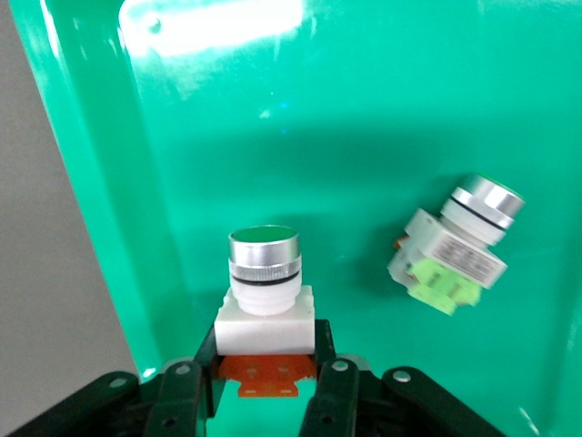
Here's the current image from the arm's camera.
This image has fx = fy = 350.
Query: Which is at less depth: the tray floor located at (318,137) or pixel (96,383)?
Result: pixel (96,383)
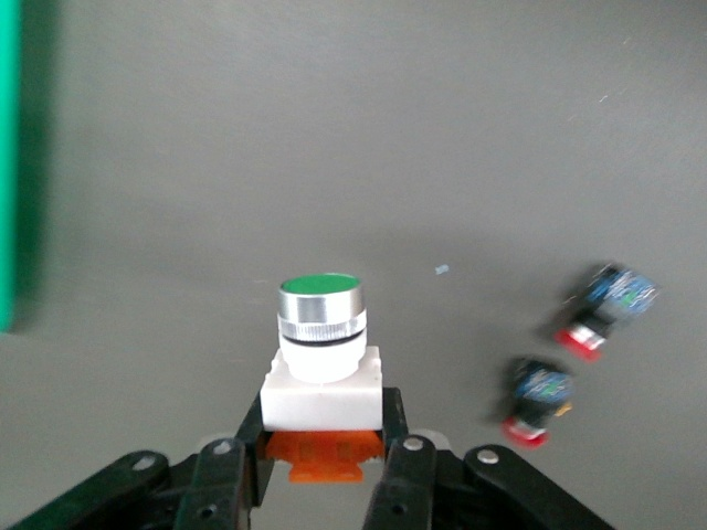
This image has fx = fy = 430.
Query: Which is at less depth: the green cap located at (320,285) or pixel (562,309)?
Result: green cap located at (320,285)
